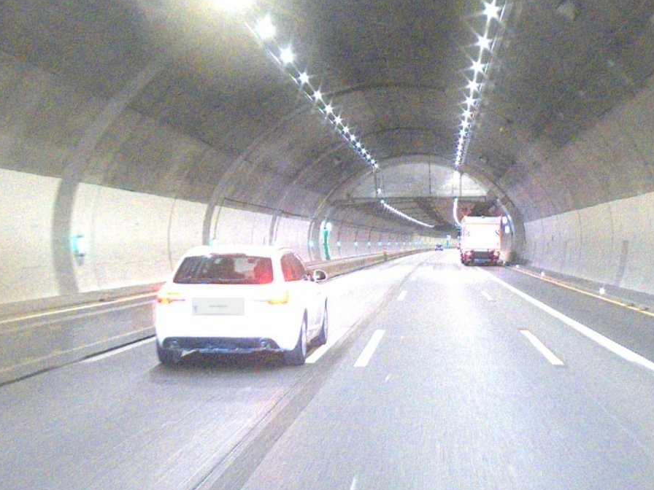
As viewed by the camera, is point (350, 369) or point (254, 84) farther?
point (254, 84)

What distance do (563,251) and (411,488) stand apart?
55566 mm

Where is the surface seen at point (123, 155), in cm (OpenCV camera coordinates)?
(-603, -256, 3621)

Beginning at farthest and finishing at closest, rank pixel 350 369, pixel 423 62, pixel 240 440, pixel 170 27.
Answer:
pixel 423 62, pixel 170 27, pixel 350 369, pixel 240 440

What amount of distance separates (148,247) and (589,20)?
2008 centimetres

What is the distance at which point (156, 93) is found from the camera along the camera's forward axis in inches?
1355

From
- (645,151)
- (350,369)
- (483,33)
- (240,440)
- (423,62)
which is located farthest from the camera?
(423,62)

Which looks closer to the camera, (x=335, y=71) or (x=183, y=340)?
(x=183, y=340)

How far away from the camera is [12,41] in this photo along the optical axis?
23988 mm

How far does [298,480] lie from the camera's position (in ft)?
25.2

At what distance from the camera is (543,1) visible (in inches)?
1115

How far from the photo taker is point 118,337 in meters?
17.3

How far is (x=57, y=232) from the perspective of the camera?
3223cm

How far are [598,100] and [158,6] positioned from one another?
44.9 feet

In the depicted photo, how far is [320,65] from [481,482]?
122 feet

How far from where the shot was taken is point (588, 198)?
162 ft

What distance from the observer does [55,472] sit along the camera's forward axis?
8090 millimetres

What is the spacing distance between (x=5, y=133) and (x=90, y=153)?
6.35 metres

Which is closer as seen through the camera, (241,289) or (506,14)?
(241,289)

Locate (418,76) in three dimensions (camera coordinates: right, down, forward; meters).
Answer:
(3.79, -6.67, 48.78)

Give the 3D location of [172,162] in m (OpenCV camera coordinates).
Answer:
(-5.36, -2.77, 42.07)

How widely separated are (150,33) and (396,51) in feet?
48.8

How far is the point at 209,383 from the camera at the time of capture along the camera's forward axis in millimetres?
13049
